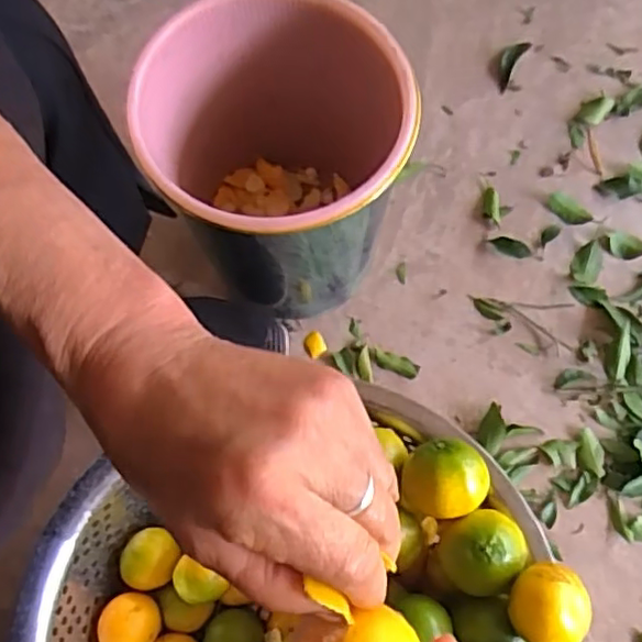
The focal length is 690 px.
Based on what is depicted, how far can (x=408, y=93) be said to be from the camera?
561 millimetres

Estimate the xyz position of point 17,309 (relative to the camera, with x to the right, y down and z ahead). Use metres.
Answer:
(-0.100, -0.002, 0.233)

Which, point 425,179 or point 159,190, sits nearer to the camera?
point 159,190

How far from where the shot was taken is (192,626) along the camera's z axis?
0.59 metres

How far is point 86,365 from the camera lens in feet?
0.74

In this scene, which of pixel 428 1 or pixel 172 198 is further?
pixel 428 1

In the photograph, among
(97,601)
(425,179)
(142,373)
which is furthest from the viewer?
(425,179)

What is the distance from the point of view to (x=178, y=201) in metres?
0.52

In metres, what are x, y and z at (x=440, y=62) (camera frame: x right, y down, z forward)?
(0.142, -0.300, 0.847)

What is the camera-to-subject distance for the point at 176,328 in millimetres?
238

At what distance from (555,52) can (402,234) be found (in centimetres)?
31.0

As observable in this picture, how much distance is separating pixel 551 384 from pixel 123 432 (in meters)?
0.58

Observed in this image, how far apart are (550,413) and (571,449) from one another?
1.63 inches

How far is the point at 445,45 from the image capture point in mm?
853

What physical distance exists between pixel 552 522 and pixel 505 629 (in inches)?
7.23

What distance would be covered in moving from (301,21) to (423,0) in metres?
0.34

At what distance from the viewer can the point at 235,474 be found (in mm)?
188

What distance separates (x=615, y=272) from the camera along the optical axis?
0.75 meters

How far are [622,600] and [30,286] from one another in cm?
61.3

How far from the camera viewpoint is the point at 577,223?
770 millimetres

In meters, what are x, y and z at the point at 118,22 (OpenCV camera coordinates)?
(-0.237, -0.344, 0.866)

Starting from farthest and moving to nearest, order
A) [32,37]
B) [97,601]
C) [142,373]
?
1. [97,601]
2. [32,37]
3. [142,373]

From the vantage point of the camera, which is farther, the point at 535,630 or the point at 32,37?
the point at 535,630
